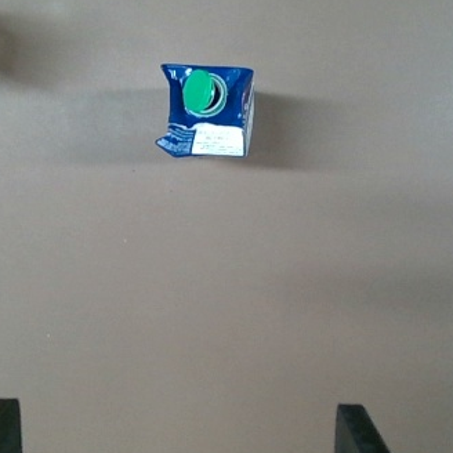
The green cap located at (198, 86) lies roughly 0.285 meters from the fingertips.
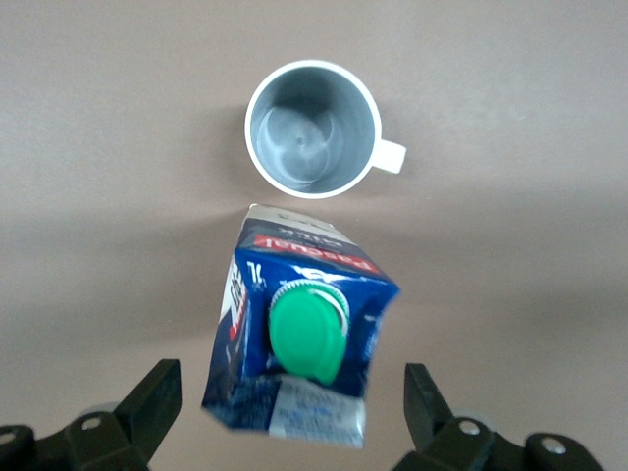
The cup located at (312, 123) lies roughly 0.219 meters from the fingertips.
